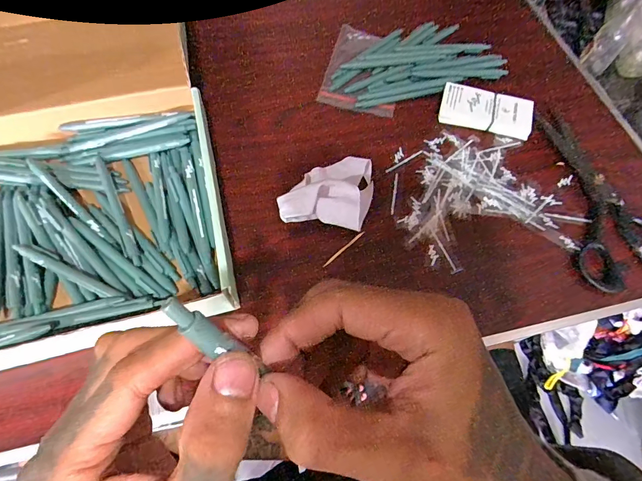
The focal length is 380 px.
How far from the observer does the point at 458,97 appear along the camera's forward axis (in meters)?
0.467

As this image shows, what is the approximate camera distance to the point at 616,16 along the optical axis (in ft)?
3.385

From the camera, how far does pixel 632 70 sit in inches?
42.30

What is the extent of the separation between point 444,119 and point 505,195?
0.401 ft

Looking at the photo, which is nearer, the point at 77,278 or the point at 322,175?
the point at 77,278

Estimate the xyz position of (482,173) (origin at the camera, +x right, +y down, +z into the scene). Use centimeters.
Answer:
(19.0, -7.9, 43.9)

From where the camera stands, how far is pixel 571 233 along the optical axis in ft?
1.319

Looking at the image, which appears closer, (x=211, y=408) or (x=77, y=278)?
(x=211, y=408)

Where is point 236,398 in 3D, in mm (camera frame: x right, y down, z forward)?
(-29, 55, 130)

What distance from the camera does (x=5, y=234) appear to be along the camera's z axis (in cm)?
36.3

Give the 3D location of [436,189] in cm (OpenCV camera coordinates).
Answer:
(13.1, -5.8, 42.6)

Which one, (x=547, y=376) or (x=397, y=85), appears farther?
(x=547, y=376)

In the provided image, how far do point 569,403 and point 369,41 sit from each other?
972 mm

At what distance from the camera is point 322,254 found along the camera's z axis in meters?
0.394

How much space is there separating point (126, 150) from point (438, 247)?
35.7 cm

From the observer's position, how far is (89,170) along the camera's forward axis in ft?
1.329

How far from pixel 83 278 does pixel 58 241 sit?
1.87 inches

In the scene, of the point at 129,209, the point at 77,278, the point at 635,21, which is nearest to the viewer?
the point at 77,278

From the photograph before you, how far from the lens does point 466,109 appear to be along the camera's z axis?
463 millimetres

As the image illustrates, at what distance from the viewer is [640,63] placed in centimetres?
104.3

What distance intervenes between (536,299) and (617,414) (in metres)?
0.811

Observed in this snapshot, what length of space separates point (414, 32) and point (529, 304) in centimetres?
40.1

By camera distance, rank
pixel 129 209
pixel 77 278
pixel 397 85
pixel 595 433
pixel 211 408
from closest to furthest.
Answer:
pixel 211 408 < pixel 77 278 < pixel 129 209 < pixel 397 85 < pixel 595 433
